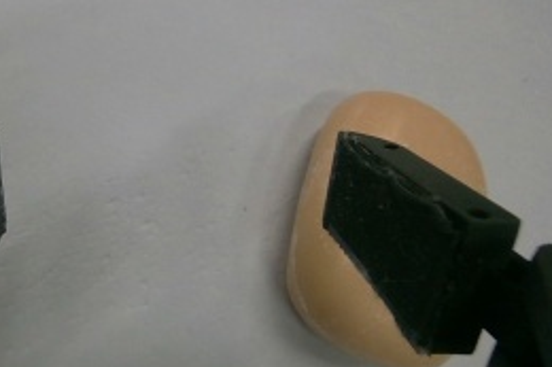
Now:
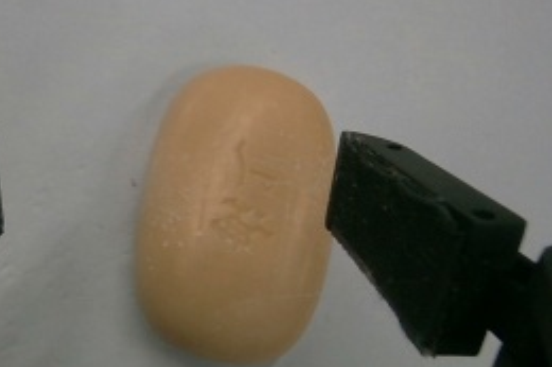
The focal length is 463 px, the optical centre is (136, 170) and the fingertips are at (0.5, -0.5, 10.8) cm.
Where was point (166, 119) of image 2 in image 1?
[324, 132]
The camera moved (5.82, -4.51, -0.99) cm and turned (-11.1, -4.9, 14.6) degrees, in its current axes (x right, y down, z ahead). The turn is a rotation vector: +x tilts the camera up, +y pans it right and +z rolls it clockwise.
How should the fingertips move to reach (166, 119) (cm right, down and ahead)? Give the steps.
Same point in image 1: (324, 132)
Lens distortion: small
With the camera's turn undone = (324, 132) rotated by (11.1, 4.9, -14.6) degrees = (353, -20)
Shift in x = 353 - 166 = 187 px
Pixels from centre = 353 - 136 = 217 px
Depth = (focal length * move right - pixels from centre * move ahead) / shift = (463 * 5.82 - 217 * (-0.99)) / 187 = (2694.66 - (-214.83)) / 187 = 2909.49 / 187 = 15.6 cm
Right of the camera = (x - centre x) * depth / focal length = (166 - 136) * 15.6 / 463 = 1.0 cm
Down from the camera = (y - centre y) * depth / focal length = (119 - 170) * 15.6 / 463 = -1.7 cm
Offset = (right, down, depth) - fingertips = (1.0, -1.7, 15.6) - (0.5, -0.5, 10.8) = (0.5, -1.2, 4.8) cm
Is that point where the fingertips would close? no
